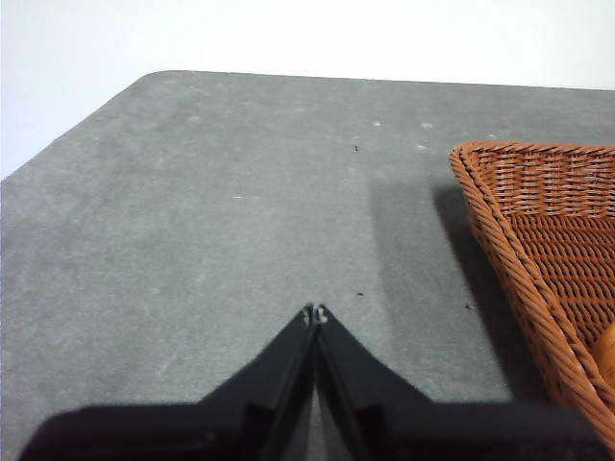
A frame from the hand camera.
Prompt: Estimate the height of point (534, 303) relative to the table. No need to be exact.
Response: Around 60 millimetres.

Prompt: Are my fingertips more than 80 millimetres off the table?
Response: Yes.

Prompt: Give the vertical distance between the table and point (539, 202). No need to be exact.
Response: Around 19 millimetres.

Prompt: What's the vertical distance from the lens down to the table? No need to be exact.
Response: Around 208 millimetres.

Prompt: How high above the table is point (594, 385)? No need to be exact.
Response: Around 56 millimetres.

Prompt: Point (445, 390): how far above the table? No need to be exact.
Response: Around 0 millimetres.

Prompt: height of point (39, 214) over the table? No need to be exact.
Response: Around 0 millimetres.

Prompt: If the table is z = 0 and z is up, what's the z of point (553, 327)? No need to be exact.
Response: Around 61 millimetres.

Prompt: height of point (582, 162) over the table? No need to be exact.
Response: Around 52 millimetres.

